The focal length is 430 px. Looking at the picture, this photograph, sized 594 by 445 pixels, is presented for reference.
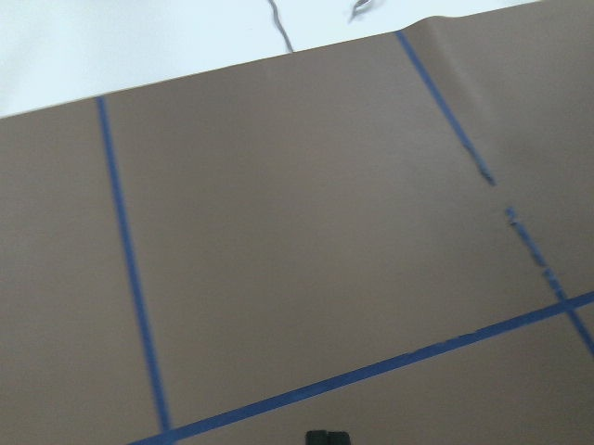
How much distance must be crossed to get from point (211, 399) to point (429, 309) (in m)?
0.216

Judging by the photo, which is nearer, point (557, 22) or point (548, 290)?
point (548, 290)

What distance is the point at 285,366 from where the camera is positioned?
38.3cm

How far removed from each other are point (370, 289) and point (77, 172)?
1.060ft

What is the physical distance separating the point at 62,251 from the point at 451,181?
40.9 cm

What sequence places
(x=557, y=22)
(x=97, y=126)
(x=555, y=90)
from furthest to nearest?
(x=557, y=22) > (x=555, y=90) > (x=97, y=126)

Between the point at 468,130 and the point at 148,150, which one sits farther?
the point at 468,130

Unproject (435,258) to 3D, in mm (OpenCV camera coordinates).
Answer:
(140, 34, 439)

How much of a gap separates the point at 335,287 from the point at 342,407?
0.350ft

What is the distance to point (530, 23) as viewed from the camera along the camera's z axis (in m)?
0.609

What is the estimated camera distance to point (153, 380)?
1.212 ft

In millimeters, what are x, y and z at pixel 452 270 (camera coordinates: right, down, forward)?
(156, 46, 435)

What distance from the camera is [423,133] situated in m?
0.508

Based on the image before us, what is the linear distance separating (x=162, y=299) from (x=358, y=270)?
0.619ft

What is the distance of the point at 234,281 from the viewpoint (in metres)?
0.412

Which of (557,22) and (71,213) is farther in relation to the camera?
(557,22)

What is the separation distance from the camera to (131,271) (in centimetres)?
40.9

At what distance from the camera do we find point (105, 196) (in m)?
0.440

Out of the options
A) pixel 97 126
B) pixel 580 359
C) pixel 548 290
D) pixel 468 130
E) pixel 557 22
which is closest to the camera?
pixel 580 359

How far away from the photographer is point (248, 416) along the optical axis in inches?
14.23

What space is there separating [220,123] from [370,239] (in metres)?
0.213

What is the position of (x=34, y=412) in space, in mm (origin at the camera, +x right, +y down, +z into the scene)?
(-216, 154, 353)

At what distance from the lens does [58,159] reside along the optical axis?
1.486 ft
